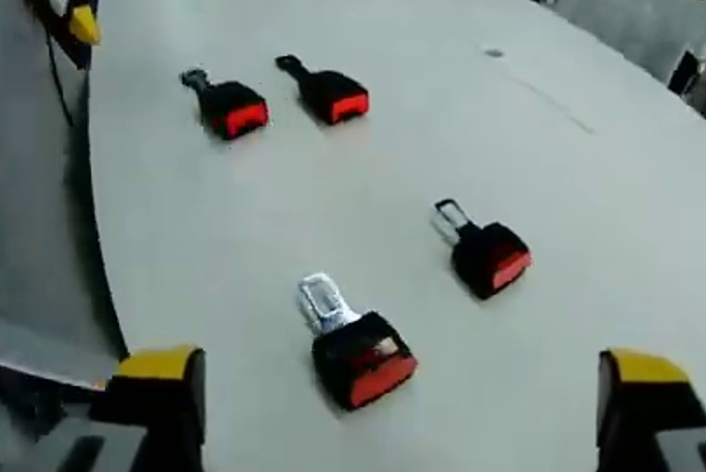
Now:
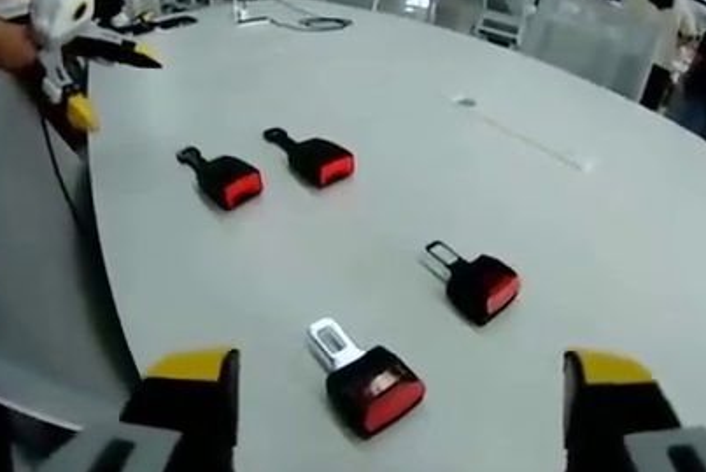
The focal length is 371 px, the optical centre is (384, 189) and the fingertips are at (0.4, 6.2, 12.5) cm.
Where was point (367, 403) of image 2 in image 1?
[355, 374]
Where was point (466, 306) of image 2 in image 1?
[471, 276]
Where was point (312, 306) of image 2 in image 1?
[308, 256]
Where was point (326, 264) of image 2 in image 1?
[327, 212]
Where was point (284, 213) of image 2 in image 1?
[288, 149]
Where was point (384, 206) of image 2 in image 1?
[395, 152]
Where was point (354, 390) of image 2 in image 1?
[342, 358]
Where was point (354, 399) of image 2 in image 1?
[342, 368]
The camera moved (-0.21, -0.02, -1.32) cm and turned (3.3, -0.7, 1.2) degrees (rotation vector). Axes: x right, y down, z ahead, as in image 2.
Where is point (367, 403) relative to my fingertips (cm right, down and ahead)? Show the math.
Match in image 1: (355, 374)
Lens distortion: too large to triangulate
Depth by eye ≈ 18.9 cm
Right of the camera ≈ -0.9 cm
Down from the camera ≈ 12.4 cm
Offset = (right, down, depth) - fingertips = (-0.9, 12.4, 18.9) - (0.4, 6.2, 12.5) = (-1.3, 6.2, 6.4) cm
Would closing now pinch that exact spot? no
